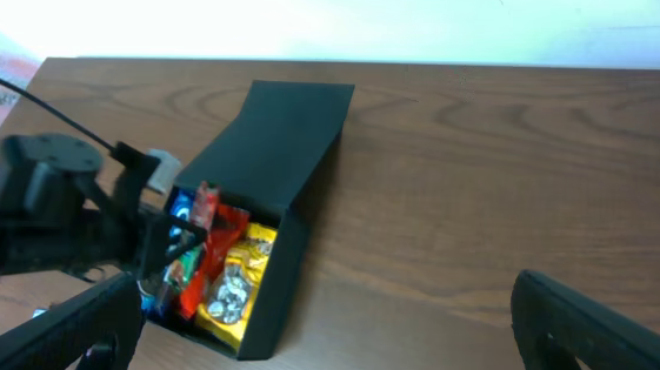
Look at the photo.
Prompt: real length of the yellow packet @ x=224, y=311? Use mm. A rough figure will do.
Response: 150 millimetres

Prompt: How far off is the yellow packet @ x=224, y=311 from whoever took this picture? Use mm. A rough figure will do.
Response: 479 millimetres

